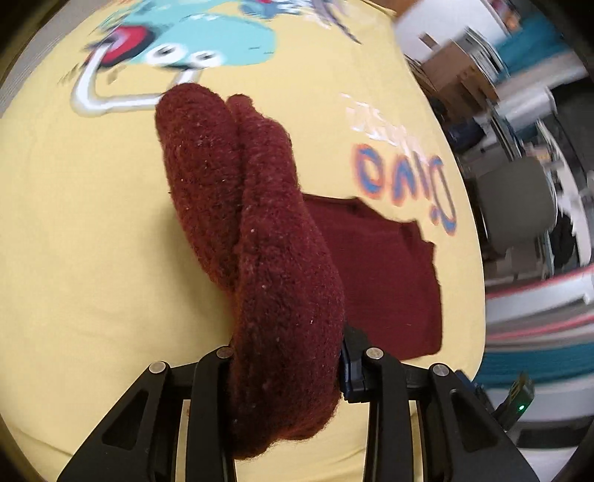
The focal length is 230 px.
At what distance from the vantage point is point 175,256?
8.12 inches

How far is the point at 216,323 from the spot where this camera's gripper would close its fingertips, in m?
0.12

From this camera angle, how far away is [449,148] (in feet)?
1.99

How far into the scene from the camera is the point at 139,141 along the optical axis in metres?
0.20

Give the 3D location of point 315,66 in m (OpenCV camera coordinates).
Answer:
(0.037, -0.401, 0.376)

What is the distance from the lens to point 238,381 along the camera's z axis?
6.1 centimetres

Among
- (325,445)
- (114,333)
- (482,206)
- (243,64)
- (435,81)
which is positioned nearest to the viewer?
(114,333)

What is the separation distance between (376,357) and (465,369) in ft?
1.90

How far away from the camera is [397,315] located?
301mm

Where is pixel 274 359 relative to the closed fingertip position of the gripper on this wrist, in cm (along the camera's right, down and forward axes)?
(-0.7, -0.2, -6.7)

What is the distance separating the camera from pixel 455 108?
1.18 meters

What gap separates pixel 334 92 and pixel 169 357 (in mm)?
504

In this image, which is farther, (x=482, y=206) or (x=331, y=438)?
(x=482, y=206)

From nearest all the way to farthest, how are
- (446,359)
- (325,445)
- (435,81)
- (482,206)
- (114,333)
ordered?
(114,333), (325,445), (446,359), (482,206), (435,81)

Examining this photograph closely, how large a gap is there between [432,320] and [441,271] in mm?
115

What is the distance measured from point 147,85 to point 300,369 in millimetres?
390

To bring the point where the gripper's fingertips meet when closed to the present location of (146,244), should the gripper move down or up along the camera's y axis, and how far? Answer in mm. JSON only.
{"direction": "up", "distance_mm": 41}

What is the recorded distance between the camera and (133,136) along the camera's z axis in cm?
20.0

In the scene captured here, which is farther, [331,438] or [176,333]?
[331,438]

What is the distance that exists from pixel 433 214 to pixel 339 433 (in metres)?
0.44

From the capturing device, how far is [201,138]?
9.8 centimetres

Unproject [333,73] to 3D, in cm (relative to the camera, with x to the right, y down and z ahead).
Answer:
(8.1, -40.3, 39.8)

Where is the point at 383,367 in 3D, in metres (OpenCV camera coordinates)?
(0.029, 0.040, 0.067)

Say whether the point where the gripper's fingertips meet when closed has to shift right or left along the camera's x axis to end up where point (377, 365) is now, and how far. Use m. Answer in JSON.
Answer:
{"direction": "right", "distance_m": 0.028}

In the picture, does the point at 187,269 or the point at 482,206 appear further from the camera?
the point at 482,206

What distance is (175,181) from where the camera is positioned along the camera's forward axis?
0.10 metres

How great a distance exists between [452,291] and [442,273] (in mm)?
59
